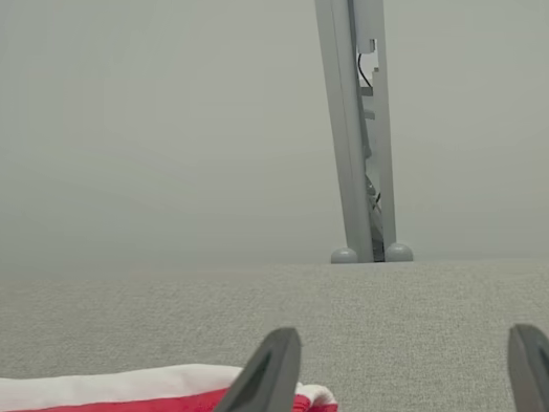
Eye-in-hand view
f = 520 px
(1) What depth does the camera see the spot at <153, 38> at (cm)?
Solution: 68.4 centimeters
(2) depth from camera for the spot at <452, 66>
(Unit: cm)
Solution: 61.5 centimeters
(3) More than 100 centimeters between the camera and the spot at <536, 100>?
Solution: no
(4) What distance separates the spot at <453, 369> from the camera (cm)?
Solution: 27.0 centimeters
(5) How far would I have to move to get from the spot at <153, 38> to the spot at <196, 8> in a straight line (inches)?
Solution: 2.5 inches
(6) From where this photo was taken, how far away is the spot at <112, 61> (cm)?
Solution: 70.5 centimeters
